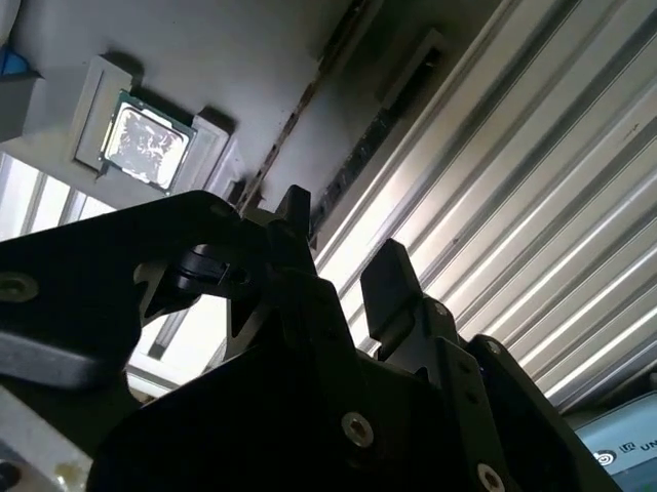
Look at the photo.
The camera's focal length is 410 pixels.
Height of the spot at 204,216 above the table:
4.1 in
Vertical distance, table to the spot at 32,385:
6.1 in
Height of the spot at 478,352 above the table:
4.5 in
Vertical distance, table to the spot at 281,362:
5.5 in
